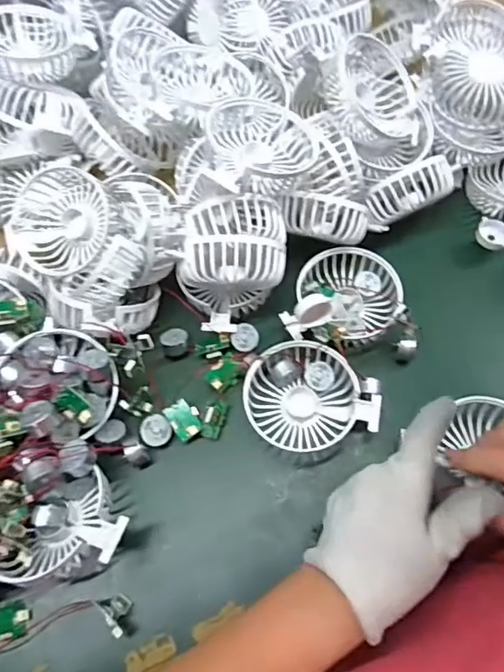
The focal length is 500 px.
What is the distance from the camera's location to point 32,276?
1.381ft

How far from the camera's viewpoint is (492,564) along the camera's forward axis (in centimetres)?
44.0

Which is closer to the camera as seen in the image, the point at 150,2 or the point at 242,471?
the point at 242,471

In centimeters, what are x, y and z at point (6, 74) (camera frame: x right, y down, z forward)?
(-21.6, -23.2, 43.3)

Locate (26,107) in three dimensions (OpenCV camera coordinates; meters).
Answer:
(-0.203, -0.208, 0.446)

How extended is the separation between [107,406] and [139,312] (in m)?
0.077

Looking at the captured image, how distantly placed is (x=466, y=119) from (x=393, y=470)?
1.097ft

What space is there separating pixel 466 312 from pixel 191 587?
377 millimetres

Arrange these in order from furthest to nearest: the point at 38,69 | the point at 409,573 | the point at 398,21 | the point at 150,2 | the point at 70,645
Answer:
the point at 398,21, the point at 150,2, the point at 38,69, the point at 70,645, the point at 409,573

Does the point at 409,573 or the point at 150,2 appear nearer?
the point at 409,573

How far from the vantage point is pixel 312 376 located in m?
0.416

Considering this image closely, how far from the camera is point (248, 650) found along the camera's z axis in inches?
12.14

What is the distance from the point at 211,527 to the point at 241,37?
1.505 ft

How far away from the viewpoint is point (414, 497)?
295 millimetres

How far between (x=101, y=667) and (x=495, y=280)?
0.462 meters

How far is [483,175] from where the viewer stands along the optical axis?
0.483 metres

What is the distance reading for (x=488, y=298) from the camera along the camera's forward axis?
0.511 m

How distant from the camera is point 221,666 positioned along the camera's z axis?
30.6 cm

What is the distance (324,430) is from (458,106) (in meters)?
0.312

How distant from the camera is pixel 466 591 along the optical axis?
395 mm

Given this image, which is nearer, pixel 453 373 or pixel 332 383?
pixel 332 383

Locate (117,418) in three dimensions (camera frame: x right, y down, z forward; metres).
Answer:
(-0.105, 0.062, 0.412)

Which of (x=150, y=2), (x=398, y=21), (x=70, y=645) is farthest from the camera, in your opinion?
(x=398, y=21)
